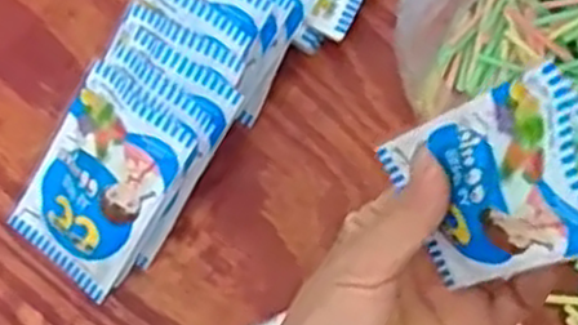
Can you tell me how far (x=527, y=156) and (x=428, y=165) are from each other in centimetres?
4.5

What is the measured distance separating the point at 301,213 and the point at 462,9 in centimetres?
14.3

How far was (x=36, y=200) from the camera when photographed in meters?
0.467

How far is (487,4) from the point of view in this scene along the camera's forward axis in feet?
1.619

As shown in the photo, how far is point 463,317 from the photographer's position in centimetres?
37.1

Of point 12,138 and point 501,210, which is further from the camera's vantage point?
point 12,138

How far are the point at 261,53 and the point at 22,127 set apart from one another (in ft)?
0.444

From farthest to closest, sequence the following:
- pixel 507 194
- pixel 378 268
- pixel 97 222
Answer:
pixel 97 222 > pixel 378 268 > pixel 507 194

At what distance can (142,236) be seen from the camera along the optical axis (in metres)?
0.449

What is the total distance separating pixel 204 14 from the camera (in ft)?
1.486

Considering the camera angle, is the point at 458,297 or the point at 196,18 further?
the point at 196,18

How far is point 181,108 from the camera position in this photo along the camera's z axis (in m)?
0.437

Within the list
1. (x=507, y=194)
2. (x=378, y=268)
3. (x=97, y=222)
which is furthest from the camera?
(x=97, y=222)

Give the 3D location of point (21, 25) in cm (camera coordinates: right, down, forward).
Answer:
(-14.3, -7.4, 48.9)

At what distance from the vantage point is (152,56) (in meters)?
0.443

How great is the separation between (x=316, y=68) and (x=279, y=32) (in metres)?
0.042

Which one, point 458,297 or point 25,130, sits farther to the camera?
point 25,130

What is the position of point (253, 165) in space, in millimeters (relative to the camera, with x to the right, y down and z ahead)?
(-19, 2, 481)

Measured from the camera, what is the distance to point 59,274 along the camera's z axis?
0.466 m

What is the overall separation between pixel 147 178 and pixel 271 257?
7.8cm

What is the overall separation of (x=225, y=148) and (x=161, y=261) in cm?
6.8

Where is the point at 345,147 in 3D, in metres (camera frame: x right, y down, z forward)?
(0.030, -0.008, 0.480)

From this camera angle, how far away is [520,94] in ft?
0.998
